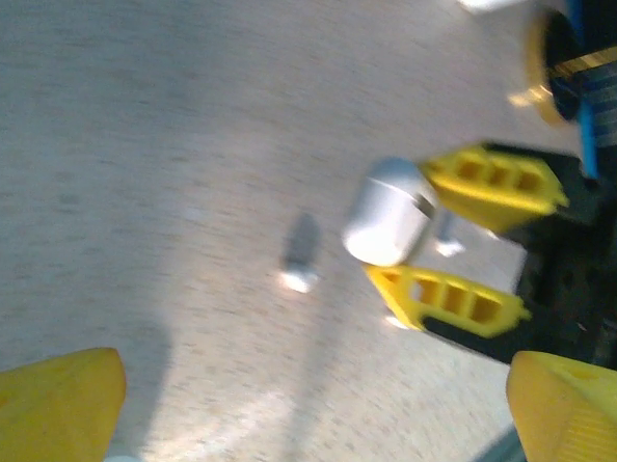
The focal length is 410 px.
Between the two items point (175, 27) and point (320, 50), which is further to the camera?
point (320, 50)

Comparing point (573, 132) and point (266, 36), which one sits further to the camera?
point (573, 132)

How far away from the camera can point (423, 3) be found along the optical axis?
0.388 metres

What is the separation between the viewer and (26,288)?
0.627 feet

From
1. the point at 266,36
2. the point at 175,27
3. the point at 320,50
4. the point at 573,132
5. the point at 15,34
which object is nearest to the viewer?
the point at 15,34

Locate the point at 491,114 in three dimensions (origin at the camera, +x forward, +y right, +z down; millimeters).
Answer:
(459, 210, -134)

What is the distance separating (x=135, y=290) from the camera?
22.1 cm

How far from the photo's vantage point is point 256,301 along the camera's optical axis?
0.873ft

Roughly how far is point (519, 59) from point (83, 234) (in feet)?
1.766

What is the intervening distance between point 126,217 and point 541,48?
0.534m

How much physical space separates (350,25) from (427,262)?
21.8 cm

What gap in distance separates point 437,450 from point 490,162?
1.022 ft

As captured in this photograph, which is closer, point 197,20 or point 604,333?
point 604,333

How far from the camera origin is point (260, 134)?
10.70 inches

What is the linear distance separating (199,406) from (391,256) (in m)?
0.156

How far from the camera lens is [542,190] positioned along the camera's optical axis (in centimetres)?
16.1

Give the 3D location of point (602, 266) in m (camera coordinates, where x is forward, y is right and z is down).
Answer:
(0.151, 0.111, 0.013)

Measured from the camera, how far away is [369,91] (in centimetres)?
33.7

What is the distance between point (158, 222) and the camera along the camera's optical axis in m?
0.229

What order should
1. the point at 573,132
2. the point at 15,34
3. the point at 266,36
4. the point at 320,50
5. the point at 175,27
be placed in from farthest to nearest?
the point at 573,132
the point at 320,50
the point at 266,36
the point at 175,27
the point at 15,34

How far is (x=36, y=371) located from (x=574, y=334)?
0.164 metres

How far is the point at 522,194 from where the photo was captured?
0.164 metres

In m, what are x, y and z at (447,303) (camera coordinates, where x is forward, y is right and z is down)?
(0.166, 0.057, 0.030)
